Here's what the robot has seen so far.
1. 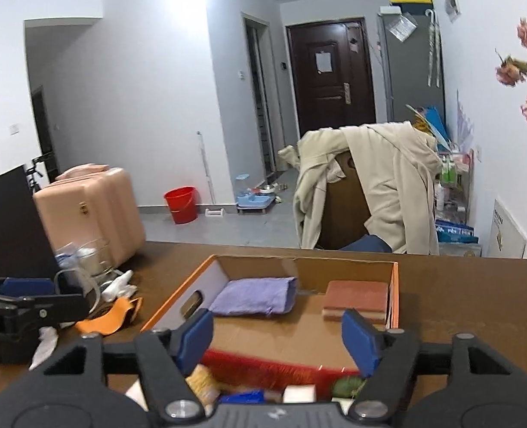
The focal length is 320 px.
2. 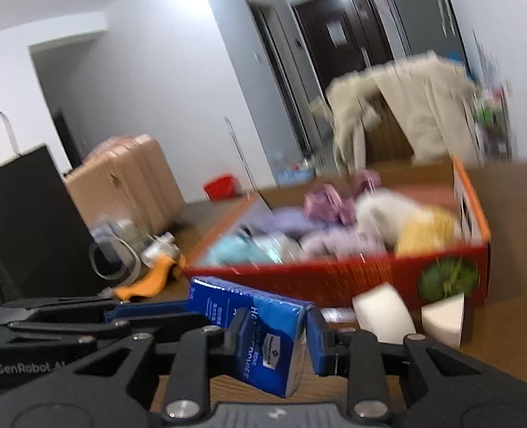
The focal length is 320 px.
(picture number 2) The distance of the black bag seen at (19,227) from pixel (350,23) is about 4.7 m.
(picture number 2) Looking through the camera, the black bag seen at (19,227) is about 0.4 m away.
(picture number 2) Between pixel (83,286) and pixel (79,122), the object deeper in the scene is pixel (79,122).
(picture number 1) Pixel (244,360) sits 0.3 m from the camera.
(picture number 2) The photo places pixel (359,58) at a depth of 4.1 m.
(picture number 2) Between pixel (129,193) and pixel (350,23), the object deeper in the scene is pixel (350,23).
